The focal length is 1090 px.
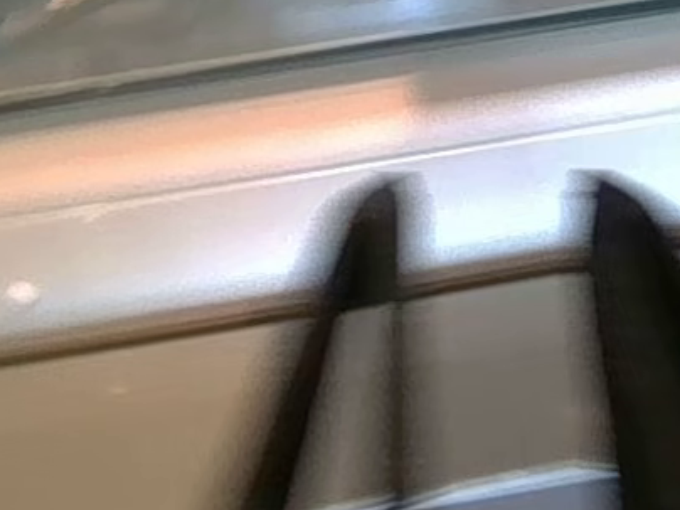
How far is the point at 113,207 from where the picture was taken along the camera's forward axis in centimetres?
24.4

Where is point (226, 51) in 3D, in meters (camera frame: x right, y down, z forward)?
(-0.025, -0.045, 0.242)

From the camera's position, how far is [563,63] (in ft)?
0.80

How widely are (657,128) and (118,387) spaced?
13.9 centimetres

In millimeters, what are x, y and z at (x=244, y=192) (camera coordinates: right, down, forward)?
(-21, -14, 245)

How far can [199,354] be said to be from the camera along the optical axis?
26.1cm

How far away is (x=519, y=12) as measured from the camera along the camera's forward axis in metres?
0.25

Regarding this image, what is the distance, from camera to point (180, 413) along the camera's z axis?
250 mm

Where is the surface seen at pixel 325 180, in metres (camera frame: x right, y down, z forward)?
(-0.003, -0.017, 0.245)

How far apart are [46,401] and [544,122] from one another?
0.432 feet

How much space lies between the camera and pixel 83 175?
0.795 feet

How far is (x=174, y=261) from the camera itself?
9.97 inches

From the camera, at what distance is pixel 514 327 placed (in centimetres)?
25.4

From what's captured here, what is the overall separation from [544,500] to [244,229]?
0.09 metres

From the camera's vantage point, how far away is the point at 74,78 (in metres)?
0.24
